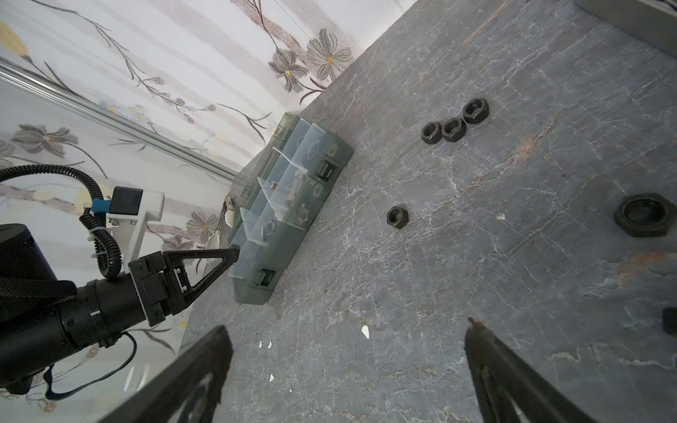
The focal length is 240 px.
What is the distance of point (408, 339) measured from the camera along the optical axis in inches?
8.35

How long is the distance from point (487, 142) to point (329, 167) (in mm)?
212

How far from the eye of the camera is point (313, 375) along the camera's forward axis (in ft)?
0.903

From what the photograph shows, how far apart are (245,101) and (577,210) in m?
0.716

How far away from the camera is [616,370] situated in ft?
0.416

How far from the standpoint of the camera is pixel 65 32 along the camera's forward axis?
0.533 m

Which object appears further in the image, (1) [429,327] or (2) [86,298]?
(2) [86,298]

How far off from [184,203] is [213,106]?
334 mm

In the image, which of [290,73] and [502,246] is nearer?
[502,246]

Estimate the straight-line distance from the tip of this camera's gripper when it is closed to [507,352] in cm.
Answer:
5.6

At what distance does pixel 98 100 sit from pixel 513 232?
1012mm

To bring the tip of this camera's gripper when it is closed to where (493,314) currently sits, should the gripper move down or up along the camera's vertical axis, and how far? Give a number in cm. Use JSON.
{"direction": "down", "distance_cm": 2.6}

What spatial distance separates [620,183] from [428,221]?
0.427 ft

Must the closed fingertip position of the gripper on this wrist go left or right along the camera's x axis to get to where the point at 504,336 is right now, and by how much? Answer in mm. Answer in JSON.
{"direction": "right", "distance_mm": 110}

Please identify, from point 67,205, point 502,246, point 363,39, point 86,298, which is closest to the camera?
point 502,246

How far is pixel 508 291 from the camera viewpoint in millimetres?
173

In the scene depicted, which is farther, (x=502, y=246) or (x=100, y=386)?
(x=100, y=386)

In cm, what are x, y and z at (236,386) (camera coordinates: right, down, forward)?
(-18.0, 27.8, 38.5)

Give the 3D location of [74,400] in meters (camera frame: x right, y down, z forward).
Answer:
(-0.618, 0.419, 0.542)

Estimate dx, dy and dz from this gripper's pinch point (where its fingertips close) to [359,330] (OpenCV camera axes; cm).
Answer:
(1.4, 7.5, 15.8)

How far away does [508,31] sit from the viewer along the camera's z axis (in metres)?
0.252

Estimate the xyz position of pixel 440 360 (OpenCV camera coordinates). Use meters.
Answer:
(0.073, 0.116, 0.188)

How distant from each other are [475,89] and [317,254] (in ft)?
0.900

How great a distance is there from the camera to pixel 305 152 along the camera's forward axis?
1.323 feet

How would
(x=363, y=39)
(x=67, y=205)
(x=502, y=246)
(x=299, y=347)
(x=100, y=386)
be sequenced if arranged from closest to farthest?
(x=502, y=246)
(x=299, y=347)
(x=363, y=39)
(x=100, y=386)
(x=67, y=205)

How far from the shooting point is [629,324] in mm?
129

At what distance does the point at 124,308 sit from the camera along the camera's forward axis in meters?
0.244
